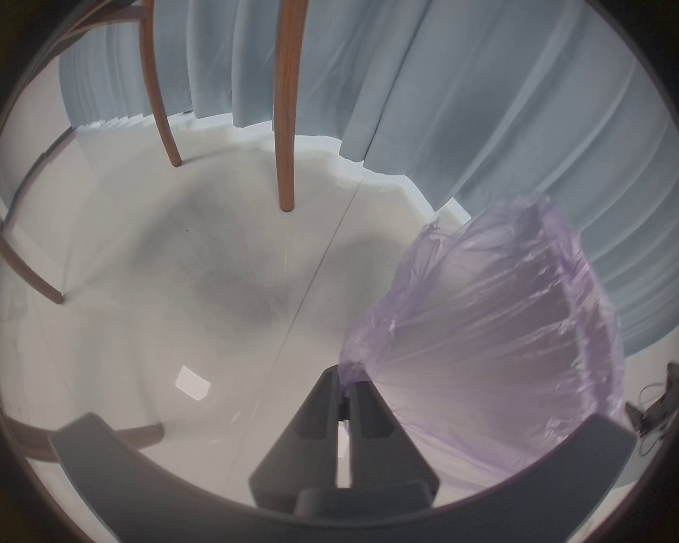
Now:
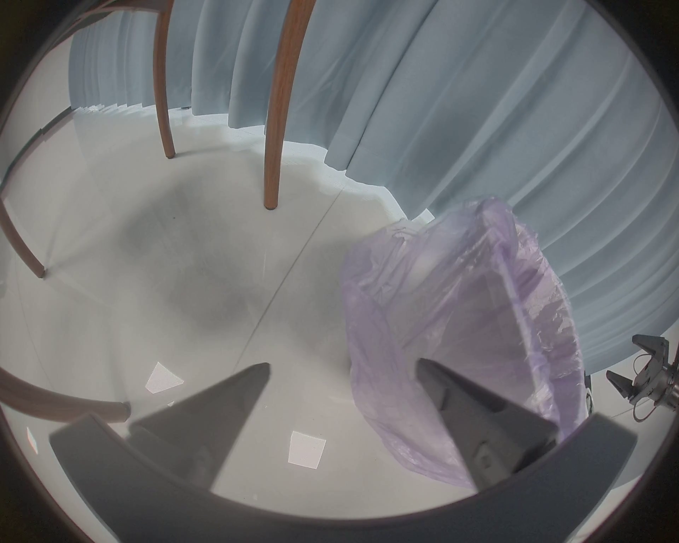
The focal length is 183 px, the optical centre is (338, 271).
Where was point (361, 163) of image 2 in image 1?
[379, 152]
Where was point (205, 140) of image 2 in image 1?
[211, 144]
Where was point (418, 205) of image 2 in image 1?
[443, 194]
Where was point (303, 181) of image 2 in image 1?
[319, 177]
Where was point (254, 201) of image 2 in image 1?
[269, 203]
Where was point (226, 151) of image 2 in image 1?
[235, 152]
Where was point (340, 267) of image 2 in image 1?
[366, 269]
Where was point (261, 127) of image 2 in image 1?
[268, 123]
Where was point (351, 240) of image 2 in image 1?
[376, 238]
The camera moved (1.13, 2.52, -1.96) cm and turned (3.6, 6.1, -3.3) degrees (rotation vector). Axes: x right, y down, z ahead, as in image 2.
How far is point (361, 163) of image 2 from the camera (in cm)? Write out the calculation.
Same point in image 1: (379, 152)
Lens distortion: too large to triangulate
Depth ≈ 40.3 cm
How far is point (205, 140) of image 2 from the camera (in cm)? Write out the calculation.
Same point in image 1: (211, 144)
Lens distortion: too large to triangulate
Depth ≈ 37.6 cm
